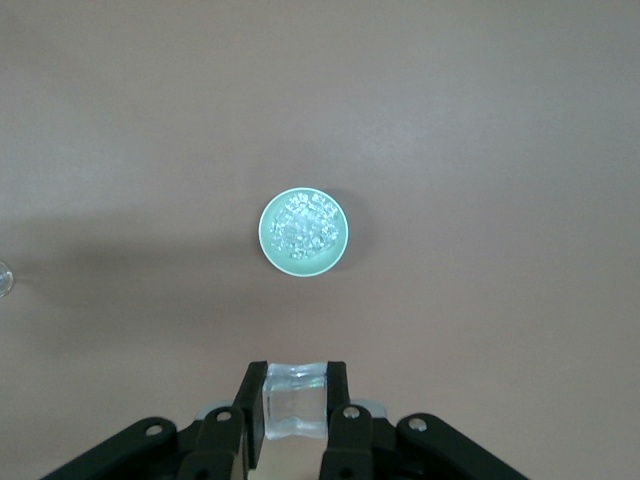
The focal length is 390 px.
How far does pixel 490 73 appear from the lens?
1.896ft

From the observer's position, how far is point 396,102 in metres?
0.591

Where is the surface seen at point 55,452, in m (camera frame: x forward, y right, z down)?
(0.720, -0.501, 0.396)

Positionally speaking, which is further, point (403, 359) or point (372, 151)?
point (403, 359)

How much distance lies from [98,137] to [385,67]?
1.543ft

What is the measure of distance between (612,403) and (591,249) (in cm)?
27.2

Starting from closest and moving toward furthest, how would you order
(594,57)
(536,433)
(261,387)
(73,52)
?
(261,387), (594,57), (73,52), (536,433)

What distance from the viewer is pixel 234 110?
0.605m

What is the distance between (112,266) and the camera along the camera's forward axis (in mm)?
657

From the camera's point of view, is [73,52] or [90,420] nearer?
[73,52]

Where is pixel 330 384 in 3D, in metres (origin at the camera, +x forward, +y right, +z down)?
(0.138, 0.003, 0.051)

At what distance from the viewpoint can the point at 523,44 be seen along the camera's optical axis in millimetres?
569

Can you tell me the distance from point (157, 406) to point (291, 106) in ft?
1.884

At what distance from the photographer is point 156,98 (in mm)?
608

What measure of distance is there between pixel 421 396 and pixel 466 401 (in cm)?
7.8

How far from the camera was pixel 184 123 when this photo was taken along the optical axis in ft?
2.009

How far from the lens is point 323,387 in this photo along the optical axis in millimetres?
148

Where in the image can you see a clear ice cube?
(295, 398)
